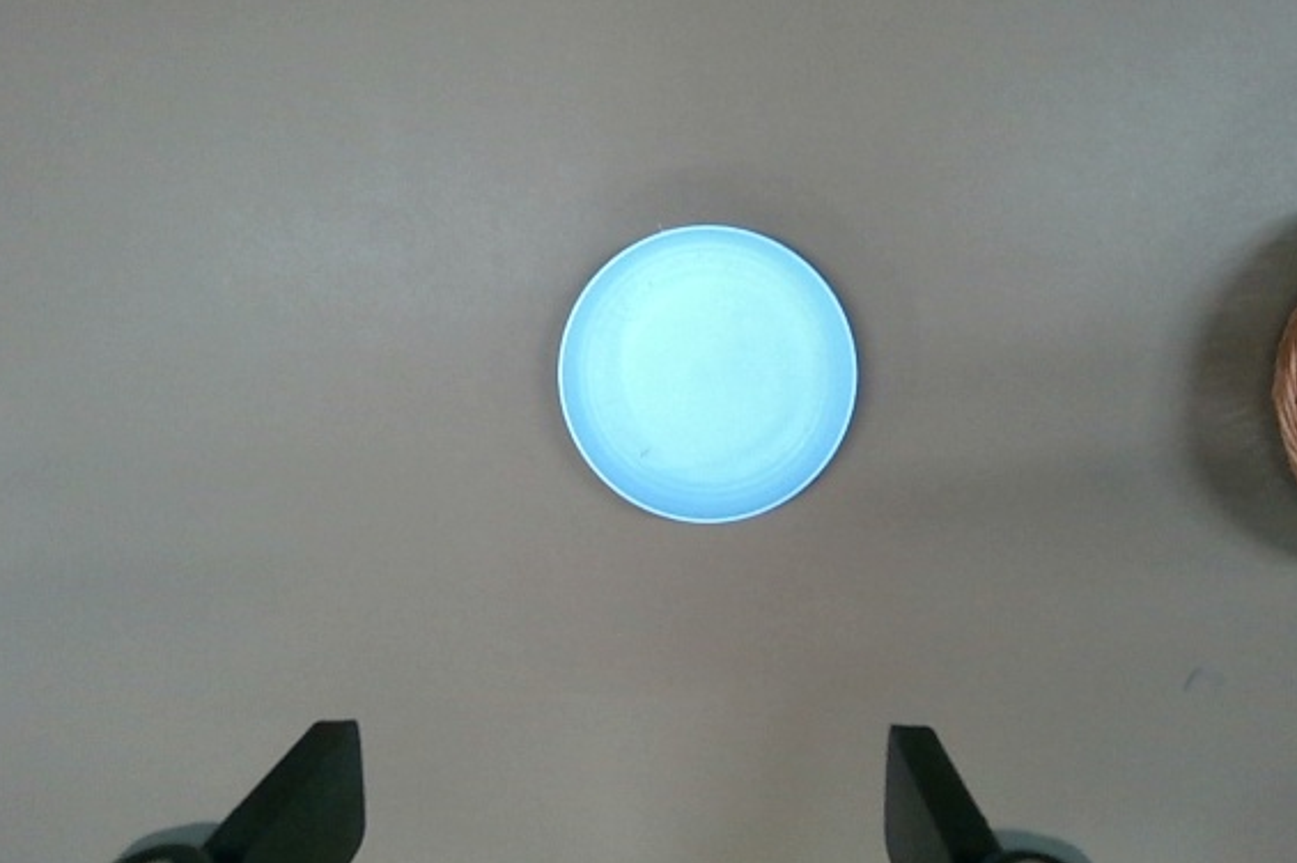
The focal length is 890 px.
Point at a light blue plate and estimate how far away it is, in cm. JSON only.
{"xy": [705, 350], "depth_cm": 61.2}
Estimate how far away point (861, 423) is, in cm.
62.3
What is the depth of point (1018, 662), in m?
0.648
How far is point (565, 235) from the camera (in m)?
0.610
